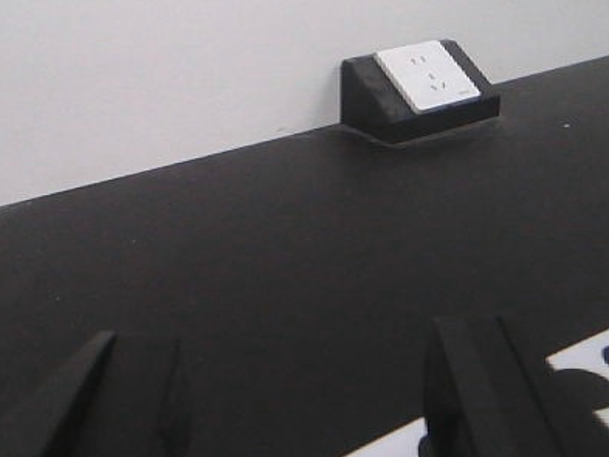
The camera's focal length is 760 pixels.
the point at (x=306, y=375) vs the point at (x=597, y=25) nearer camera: The point at (x=306, y=375)
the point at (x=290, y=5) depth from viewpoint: 0.725 m
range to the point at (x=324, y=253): 0.556 m
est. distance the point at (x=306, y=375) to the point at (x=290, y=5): 0.418 m
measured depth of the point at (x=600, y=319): 0.473 m
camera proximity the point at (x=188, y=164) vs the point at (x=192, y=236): The point at (x=192, y=236)
